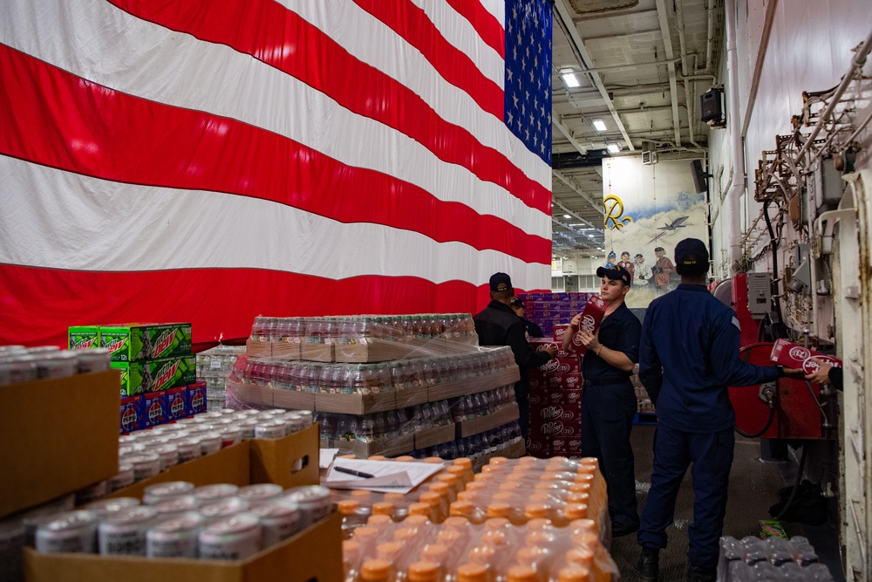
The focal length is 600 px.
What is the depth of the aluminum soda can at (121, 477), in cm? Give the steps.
Edges: (107, 482), (134, 472)
Real span ≈ 6.2 cm
Span in the image = √((134 - 107)² + (482 - 472)²) = 29 px
Depth = focal length · real span / span in the image = 600 · 6.2 / 29 = 128.3 cm
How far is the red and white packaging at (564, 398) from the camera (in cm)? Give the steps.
Edges: (548, 398), (581, 398)
Real span ≈ 33.2 cm
Span in the image = 581 - 548 = 33 px
Depth = focal length · real span / span in the image = 600 · 33.2 / 33 = 603.6 cm
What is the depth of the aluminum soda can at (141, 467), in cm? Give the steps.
Edges: (123, 460), (159, 460)
Real span ≈ 8.1 cm
Span in the image = 159 - 123 = 36 px
Depth = focal length · real span / span in the image = 600 · 8.1 / 36 = 135.0 cm
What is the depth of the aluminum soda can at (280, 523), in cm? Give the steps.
Edges: (260, 525), (301, 513)
Real span ≈ 6.9 cm
Span in the image = √((301 - 260)² + (525 - 513)²) = 43 px
Depth = focal length · real span / span in the image = 600 · 6.9 / 43 = 96.3 cm
